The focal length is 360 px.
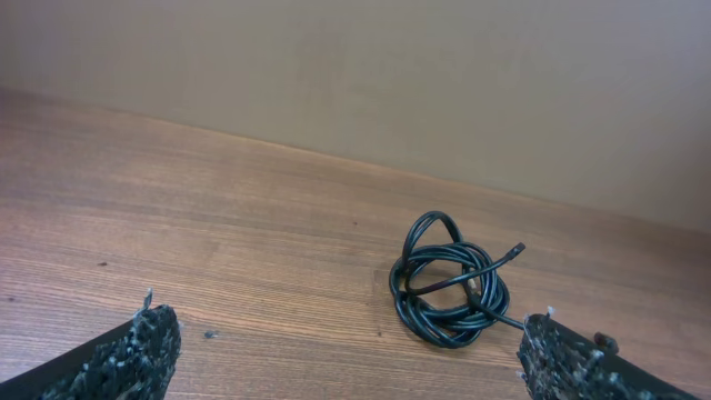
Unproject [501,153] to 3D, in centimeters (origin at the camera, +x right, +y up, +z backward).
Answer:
(25.7, 8.3, -63.6)

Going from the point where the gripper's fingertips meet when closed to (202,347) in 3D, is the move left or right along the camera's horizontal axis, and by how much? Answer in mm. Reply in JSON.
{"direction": "left", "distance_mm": 112}

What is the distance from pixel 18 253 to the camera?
293 mm

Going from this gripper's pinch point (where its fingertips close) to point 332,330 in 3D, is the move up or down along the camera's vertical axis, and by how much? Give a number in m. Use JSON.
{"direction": "down", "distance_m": 0.076}

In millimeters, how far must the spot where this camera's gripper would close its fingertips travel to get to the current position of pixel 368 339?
228

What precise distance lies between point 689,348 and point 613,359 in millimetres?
486

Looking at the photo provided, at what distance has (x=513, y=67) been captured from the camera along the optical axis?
0.56 metres

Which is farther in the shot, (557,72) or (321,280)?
(557,72)

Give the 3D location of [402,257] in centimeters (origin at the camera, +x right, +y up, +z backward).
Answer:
(4.6, -5.5, -35.5)

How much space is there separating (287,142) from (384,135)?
0.545ft

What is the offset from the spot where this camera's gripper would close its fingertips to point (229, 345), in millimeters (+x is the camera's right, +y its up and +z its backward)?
(-95, -75, -175)

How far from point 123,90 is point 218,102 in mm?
145

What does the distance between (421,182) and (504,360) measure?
338 mm

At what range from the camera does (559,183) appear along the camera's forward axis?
0.67 metres

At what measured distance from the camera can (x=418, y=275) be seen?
1.302 feet

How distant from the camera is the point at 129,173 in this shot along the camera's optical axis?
428 mm

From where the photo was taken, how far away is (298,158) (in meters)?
0.58

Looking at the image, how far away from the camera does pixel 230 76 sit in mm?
554

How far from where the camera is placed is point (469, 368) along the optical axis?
306 millimetres

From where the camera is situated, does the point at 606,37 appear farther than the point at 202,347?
Yes

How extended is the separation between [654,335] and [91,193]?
643mm

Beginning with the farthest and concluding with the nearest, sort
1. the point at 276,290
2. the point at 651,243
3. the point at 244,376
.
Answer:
the point at 651,243, the point at 276,290, the point at 244,376

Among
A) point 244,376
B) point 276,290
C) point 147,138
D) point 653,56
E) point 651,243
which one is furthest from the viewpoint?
point 651,243

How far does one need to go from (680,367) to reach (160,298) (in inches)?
20.13

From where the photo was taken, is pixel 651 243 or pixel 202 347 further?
pixel 651 243

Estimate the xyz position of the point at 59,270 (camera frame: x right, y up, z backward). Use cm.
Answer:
(-24.1, -5.6, -28.9)

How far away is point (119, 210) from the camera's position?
1.207 ft
